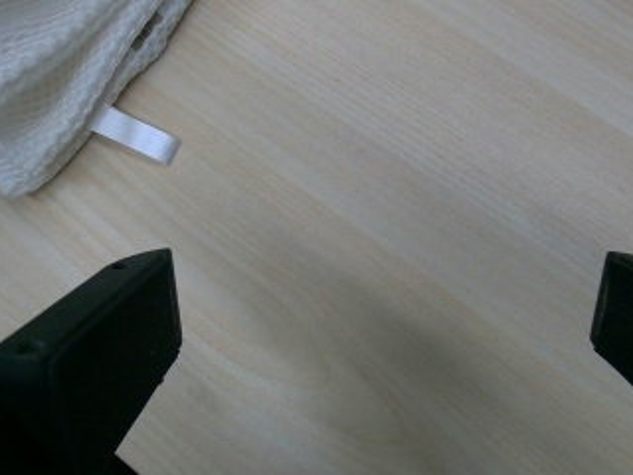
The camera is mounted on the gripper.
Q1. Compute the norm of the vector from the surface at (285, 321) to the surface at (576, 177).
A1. 10.9 cm.

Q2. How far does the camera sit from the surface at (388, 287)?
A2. 14.2 cm.

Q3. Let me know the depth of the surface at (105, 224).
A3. 15.9 cm.

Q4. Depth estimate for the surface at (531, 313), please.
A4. 13.4 cm.

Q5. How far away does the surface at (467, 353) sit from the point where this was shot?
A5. 13.6 cm.

